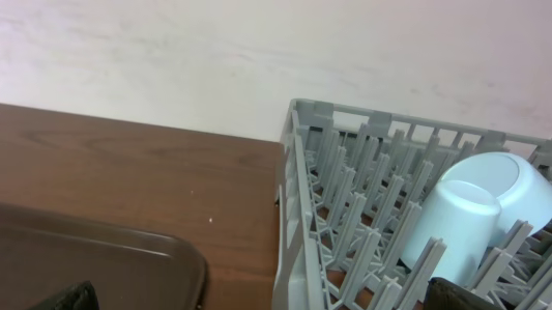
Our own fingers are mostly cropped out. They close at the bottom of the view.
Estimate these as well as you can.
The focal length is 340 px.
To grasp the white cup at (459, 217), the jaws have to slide right.
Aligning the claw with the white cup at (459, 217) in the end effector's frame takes 18.1 centimetres to the right and 7.7 centimetres down.
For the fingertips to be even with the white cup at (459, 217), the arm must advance 18.6 centimetres.
